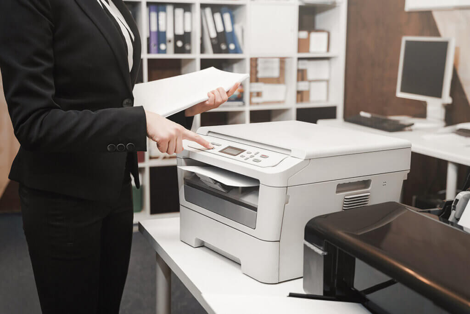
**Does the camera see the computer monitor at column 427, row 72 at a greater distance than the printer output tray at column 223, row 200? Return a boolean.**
true

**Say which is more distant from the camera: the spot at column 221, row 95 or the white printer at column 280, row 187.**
the spot at column 221, row 95

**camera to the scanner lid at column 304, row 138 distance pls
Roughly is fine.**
about 5 feet

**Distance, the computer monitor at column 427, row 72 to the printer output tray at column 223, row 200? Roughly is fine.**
about 7 feet

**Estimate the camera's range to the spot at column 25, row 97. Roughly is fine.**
about 5 feet

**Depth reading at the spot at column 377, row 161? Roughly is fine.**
about 5 feet

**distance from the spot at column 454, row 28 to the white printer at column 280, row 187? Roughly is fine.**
about 7 feet

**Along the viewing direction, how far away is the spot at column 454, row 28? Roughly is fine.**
about 11 feet

